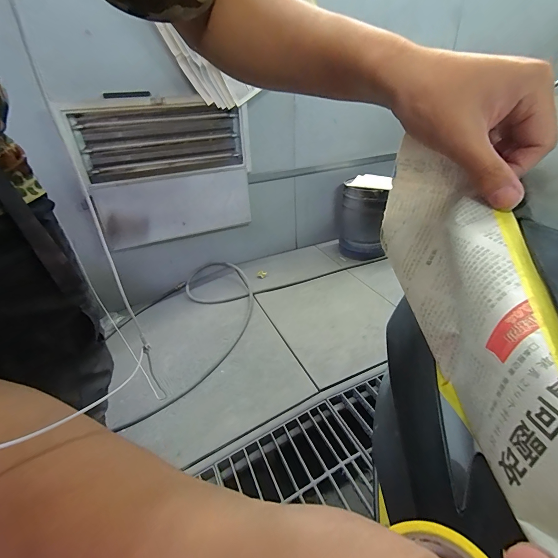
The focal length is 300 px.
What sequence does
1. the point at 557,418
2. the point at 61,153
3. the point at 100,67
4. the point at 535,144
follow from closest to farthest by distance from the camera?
the point at 557,418, the point at 535,144, the point at 100,67, the point at 61,153

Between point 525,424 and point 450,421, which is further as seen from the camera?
point 450,421

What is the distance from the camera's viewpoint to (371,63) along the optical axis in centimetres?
22.8

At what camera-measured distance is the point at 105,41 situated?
1.003 meters

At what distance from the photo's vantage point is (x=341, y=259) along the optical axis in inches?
62.43

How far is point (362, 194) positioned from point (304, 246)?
0.438 meters

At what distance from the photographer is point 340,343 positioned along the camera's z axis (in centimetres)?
107.8

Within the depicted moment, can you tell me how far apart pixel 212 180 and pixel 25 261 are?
992mm

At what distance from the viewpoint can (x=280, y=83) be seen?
0.309m

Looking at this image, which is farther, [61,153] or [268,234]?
[268,234]

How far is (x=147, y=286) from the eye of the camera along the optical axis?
1523mm

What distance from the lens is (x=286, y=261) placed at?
1.575 metres

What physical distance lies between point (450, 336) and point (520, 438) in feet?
0.367

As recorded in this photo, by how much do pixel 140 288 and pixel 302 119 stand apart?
4.071 ft

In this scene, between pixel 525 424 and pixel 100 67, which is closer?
pixel 525 424

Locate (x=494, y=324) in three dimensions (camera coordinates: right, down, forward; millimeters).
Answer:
(115, 24, 161)

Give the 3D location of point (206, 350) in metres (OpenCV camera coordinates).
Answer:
(-0.276, 0.271, 1.150)

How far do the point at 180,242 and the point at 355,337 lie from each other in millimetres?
1004

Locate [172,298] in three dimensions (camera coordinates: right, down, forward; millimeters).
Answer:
(-503, 94, 1429)

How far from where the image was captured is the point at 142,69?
1.067 metres

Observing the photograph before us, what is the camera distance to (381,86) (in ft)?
0.755

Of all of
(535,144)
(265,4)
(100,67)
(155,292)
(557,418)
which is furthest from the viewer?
(155,292)

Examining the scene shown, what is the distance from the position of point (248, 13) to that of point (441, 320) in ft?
1.058
